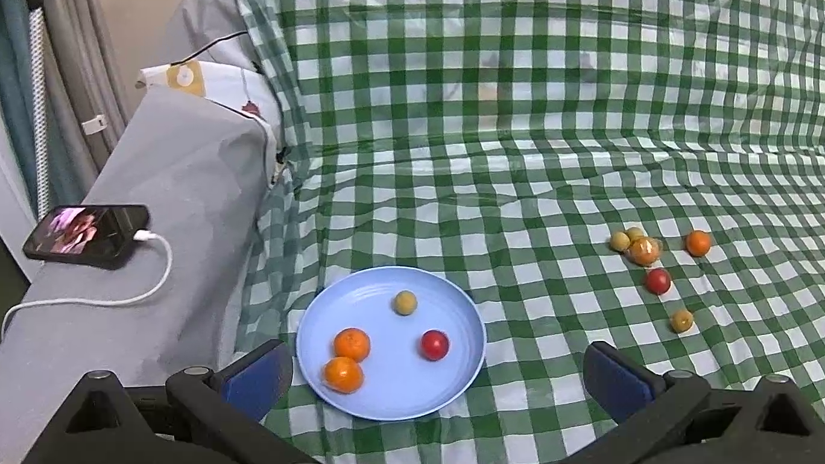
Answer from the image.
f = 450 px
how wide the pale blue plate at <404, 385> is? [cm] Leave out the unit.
19.3
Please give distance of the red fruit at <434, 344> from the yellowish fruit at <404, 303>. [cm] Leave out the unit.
6.6
